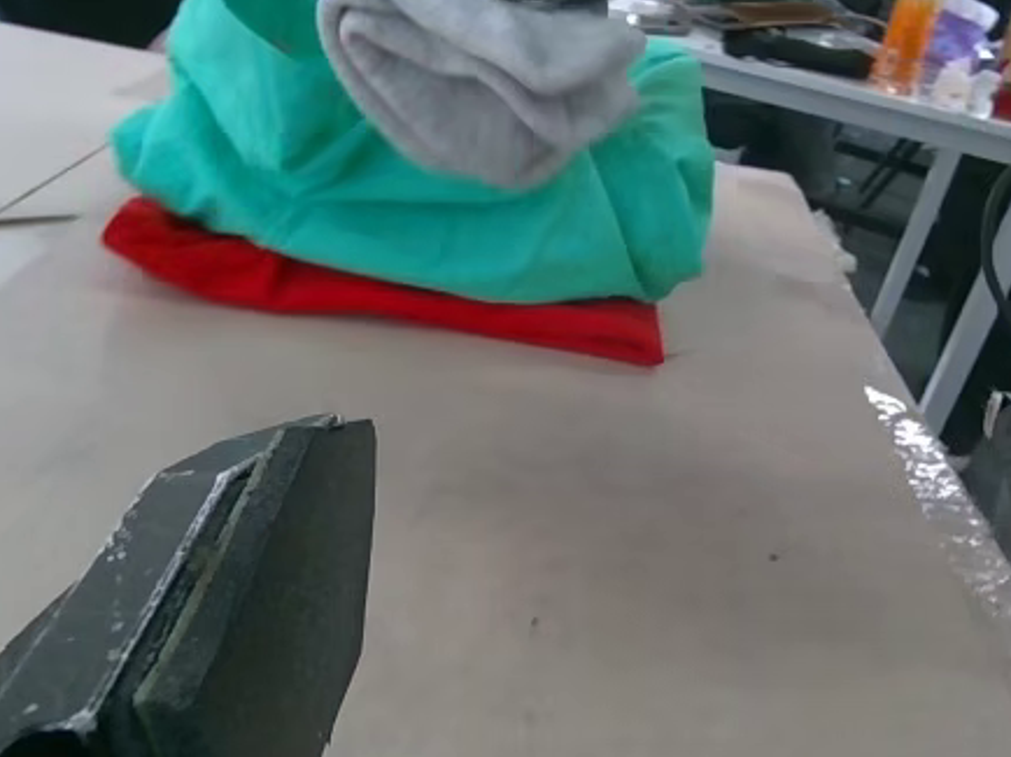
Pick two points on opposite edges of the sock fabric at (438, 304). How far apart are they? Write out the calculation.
True size ≈ 21.3 cm
Opposite edges: (103, 234), (662, 351)
Size in pixels = √((662 - 103)² + (351 - 234)²) = 571 px
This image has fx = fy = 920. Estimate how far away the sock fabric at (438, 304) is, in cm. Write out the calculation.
Depth = focal length × true size / size in pixels = 920 × 21.3 / 571 = 34.3 cm
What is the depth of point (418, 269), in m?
0.339
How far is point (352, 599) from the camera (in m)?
0.090
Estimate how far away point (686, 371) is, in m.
0.371
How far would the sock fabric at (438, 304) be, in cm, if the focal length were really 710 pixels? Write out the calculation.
Depth = focal length × true size / size in pixels = 710 × 21.3 / 571 = 26.5 cm
